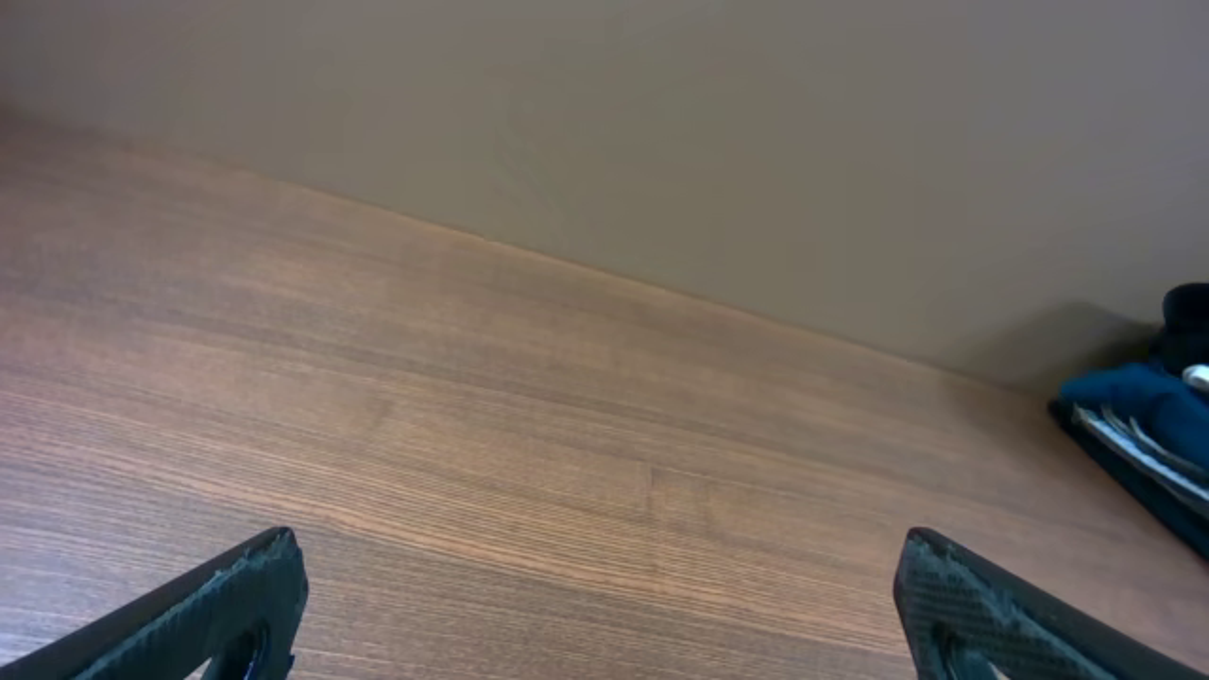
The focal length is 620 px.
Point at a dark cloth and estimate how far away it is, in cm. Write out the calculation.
Pixel: (1147, 395)
Edges: (1137, 423), (1161, 372)
Apparent span = √((1161 - 1137)² + (423 - 372)²) = 56 px
True span ≈ 5.1 cm
Distance = focal length · true span / apparent span = 620 · 5.1 / 56 = 56.5 cm
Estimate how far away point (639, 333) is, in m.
0.53
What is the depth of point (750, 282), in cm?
62.9
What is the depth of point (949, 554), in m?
0.08
